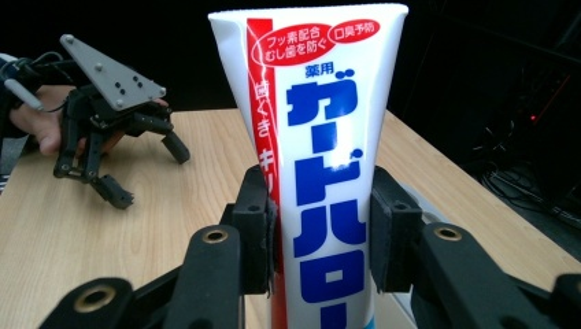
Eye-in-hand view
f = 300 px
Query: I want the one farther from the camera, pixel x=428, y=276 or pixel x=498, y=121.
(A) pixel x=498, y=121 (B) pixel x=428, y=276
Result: (A)
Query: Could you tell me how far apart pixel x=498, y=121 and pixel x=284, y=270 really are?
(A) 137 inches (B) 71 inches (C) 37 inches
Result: (B)
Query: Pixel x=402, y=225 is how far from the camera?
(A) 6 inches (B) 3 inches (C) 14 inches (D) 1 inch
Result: (B)
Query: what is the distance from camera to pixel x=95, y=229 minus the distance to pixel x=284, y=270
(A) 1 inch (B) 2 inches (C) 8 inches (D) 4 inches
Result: (C)
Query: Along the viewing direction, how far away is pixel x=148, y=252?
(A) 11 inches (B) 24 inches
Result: (A)
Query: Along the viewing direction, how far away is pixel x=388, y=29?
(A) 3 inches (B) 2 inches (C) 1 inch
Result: (A)
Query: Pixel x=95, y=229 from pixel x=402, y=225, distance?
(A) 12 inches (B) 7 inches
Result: (A)
